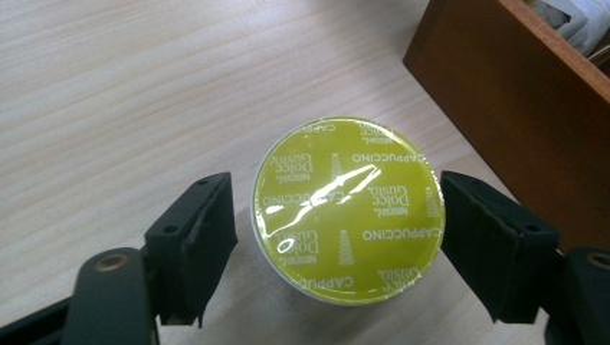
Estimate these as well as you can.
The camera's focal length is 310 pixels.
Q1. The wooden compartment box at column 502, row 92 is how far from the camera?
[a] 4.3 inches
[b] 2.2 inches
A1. [a] 4.3 inches

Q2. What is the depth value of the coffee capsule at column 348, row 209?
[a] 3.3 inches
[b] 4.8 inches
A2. [a] 3.3 inches

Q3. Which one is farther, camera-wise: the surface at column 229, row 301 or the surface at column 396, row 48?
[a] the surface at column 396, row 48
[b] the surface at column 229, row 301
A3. [a] the surface at column 396, row 48

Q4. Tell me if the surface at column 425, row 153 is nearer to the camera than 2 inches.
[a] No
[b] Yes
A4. [a] No

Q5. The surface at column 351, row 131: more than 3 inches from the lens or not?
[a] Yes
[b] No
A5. [a] Yes

